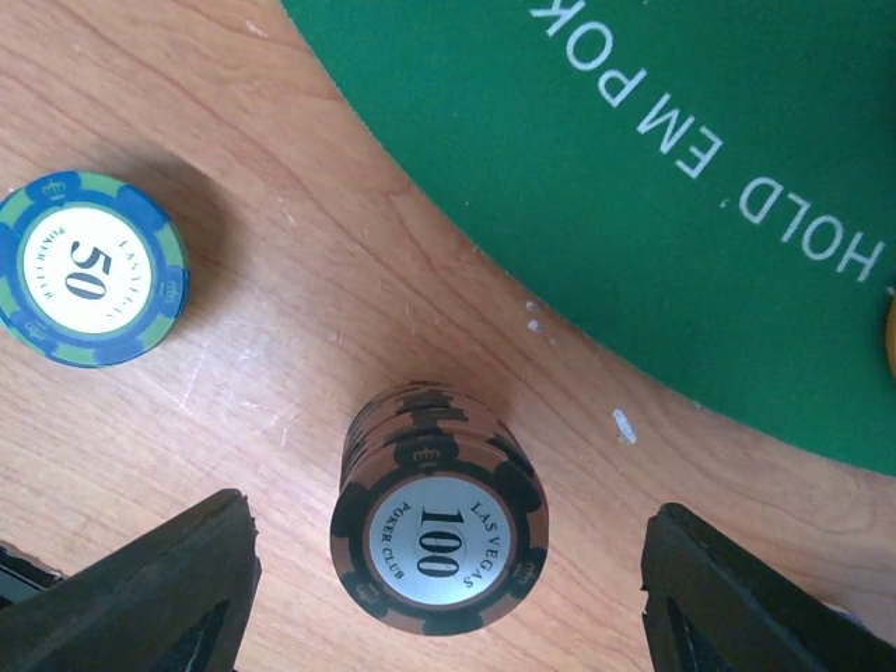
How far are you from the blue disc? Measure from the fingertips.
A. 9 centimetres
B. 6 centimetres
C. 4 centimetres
A.
